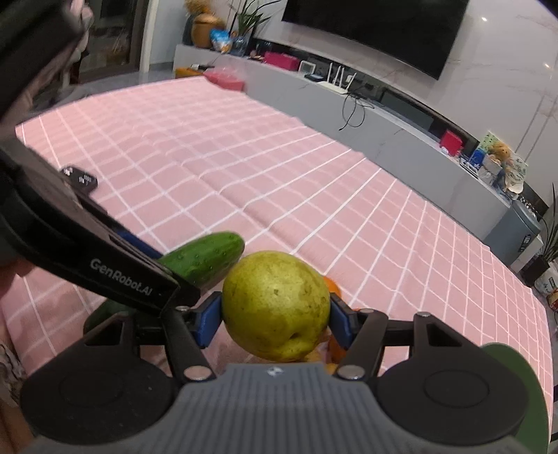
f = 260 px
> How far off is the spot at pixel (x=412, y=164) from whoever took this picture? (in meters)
1.430 m
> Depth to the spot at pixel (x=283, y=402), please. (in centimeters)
4.6 cm
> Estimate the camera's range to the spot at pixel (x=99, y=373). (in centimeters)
4.8 cm
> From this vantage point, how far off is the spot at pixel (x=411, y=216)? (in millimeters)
397 mm
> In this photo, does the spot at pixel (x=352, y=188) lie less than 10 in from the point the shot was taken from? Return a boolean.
false
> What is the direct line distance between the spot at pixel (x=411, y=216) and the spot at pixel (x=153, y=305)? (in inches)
16.1 in
